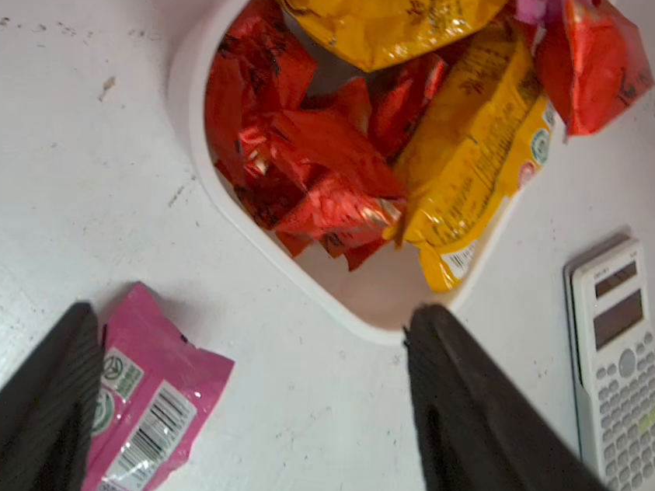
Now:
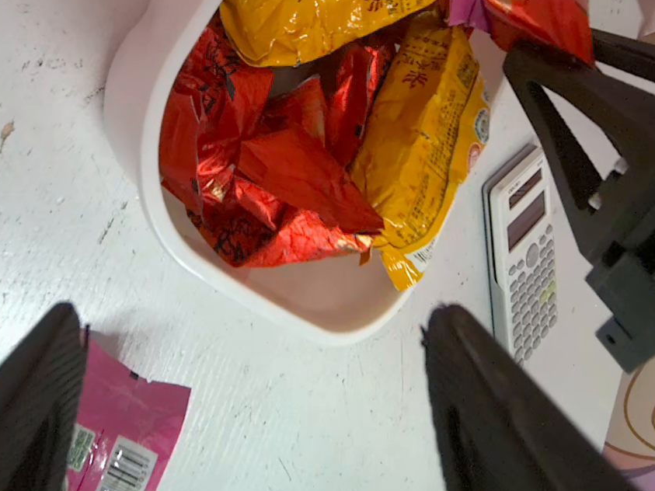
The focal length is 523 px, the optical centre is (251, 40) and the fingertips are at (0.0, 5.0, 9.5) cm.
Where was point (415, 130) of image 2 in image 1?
[464, 133]
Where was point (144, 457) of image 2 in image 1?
[184, 407]
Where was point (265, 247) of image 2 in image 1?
[296, 208]
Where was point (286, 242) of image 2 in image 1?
[315, 204]
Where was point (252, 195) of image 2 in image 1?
[286, 155]
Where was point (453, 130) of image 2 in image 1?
[506, 142]
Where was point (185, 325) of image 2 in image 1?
[236, 312]
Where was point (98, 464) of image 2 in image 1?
[142, 401]
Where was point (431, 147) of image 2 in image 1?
[479, 154]
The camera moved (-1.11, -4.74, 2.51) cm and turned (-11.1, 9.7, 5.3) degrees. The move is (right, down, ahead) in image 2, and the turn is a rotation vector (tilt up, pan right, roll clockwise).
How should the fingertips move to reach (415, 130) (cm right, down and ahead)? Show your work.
Same point in image 1: (464, 133)
Lens distortion: small
With the camera's turn undone = (464, 133) rotated by (11.1, -9.7, -5.3) degrees = (367, 14)
Parallax in y = 14 - 130 = -116 px
Pixels from centre = 14 - 40 = -26 px
Depth = (focal length · move down - pixels from centre · move ahead) / parallax = (523 · (-4.74) - (-26) · 2.51) / (-116) = (-2479.02 - (-65.26)) / (-116) = -2413.76 / (-116) = 20.8 cm
Right of the camera ≈ 6.5 cm
Down from the camera ≈ 3.4 cm
From the fingertips = (right, down, depth) - fingertips = (6.5, 3.4, 20.8) - (0.0, 5.0, 9.5) = (6.5, -1.6, 11.3) cm
Between the fingers? no
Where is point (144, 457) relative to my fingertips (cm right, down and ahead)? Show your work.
Same point in image 1: (184, 407)
Lens distortion: small
With the camera's turn undone = (184, 407) rotated by (11.1, -9.7, -5.3) degrees = (131, 288)
Parallax in y = 288 - 457 = -169 px
Pixels from centre = 288 - 40 = 248 px
Depth = (focal length · move down - pixels from centre · move ahead) / parallax = (523 · (-4.74) - 248 · 2.51) / (-169) = (-2479.02 - 622.48) / (-169) = -3101.5 / (-169) = 18.4 cm
Right of the camera ≈ -3.8 cm
Down from the camera ≈ 13.8 cm
From the fingertips = (right, down, depth) - fingertips = (-3.8, 13.8, 18.4) - (0.0, 5.0, 9.5) = (-3.8, 8.8, 8.9) cm
Between the fingers? no
